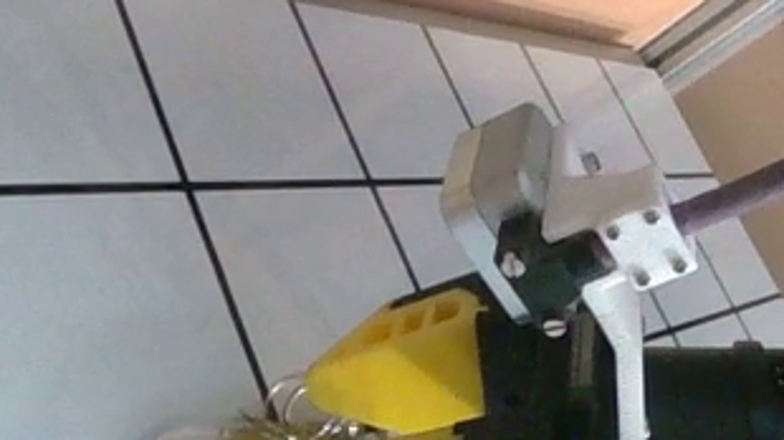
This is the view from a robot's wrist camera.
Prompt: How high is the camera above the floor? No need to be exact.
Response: 25 cm

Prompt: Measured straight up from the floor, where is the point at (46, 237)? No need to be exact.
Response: 0 cm

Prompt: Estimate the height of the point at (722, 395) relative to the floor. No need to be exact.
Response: 14 cm

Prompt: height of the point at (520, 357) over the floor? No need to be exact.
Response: 10 cm

